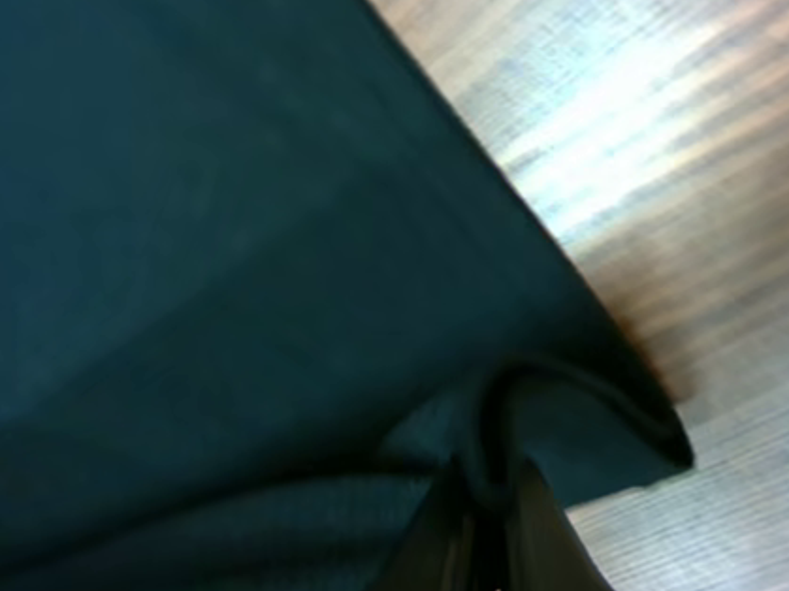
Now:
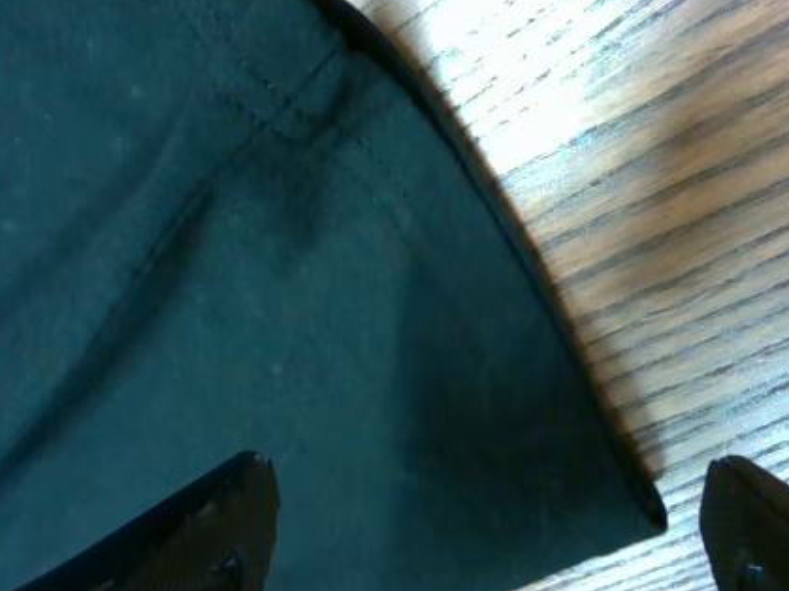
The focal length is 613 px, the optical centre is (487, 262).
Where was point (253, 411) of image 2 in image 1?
[361, 332]
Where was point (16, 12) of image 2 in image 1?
[215, 49]
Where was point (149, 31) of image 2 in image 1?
[303, 57]
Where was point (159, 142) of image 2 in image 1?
[305, 133]
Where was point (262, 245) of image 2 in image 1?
[373, 204]
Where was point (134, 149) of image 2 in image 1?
[287, 139]
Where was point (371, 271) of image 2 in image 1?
[450, 221]
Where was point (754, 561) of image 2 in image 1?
on the gripper
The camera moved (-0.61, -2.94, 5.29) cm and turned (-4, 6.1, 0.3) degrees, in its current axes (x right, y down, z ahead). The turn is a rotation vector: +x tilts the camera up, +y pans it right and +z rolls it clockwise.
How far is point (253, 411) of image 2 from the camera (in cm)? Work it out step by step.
In image 1: (361, 332)
Lens distortion: small
With the camera's turn undone = (361, 332) rotated by (4, -6.1, -0.3) degrees = (292, 291)
Disparity in y = 291 - 411 = -120 px
Pixels from centre = 291 - 262 = 29 px
Depth = (focal length · move down - pixels from centre · move ahead) / disparity = (613 · (-2.94) - 29 · 5.29) / (-120) = (-1802.22 - 153.41) / (-120) = -1955.63 / (-120) = 16.3 cm
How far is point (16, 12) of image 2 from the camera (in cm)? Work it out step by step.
In image 1: (215, 49)
Lens distortion: small
With the camera's turn undone = (215, 49) rotated by (4, -6.1, -0.3) degrees = (122, -12)
Disparity in x = 122 - 16 = 106 px
Pixels from centre = 122 - 487 = -365 px
Depth = (focal length · move right - pixels from centre · move ahead) / disparity = (613 · (-0.61) - (-365) · 5.29) / 106 = (-373.93 - (-1930.85)) / 106 = 1556.92 / 106 = 14.7 cm
